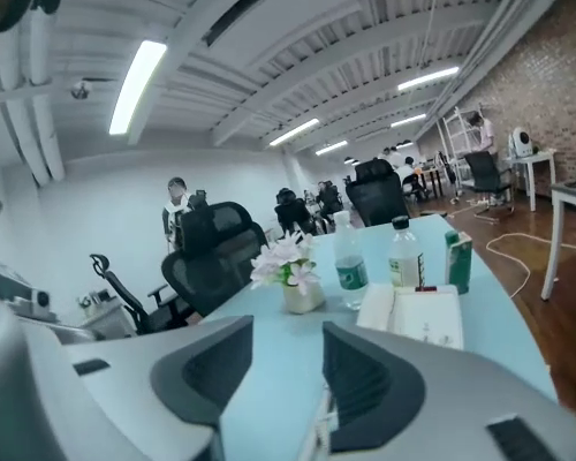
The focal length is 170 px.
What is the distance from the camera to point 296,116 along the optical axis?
3617 millimetres

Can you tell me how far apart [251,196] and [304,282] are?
11.262 feet

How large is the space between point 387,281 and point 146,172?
10.228 ft

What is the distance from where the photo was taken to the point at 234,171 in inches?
133.69

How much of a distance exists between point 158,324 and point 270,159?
4.08 m

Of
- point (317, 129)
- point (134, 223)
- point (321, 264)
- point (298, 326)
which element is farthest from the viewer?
point (317, 129)

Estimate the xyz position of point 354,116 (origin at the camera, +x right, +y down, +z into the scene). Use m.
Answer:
(1.682, -2.909, 3.840)

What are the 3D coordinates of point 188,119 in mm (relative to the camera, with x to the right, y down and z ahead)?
(-1675, -1865, 2415)

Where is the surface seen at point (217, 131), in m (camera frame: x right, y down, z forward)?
(-1.382, -1.917, 3.008)

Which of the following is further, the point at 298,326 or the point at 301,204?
the point at 301,204

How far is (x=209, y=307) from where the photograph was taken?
0.58 m

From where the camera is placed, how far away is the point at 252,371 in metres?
0.29

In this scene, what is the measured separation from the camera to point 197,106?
220.9cm

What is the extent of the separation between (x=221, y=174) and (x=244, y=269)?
9.628 ft

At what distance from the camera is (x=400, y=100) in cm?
316.2

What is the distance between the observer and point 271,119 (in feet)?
10.90

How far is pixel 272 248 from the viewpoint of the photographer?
1.384ft

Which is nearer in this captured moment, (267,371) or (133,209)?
(267,371)

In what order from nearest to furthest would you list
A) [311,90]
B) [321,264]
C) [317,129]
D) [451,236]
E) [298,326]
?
1. [451,236]
2. [298,326]
3. [321,264]
4. [311,90]
5. [317,129]

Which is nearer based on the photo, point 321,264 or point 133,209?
point 321,264

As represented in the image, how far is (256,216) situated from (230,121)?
1895mm

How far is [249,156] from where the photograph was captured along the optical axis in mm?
3763

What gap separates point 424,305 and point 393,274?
8.2cm
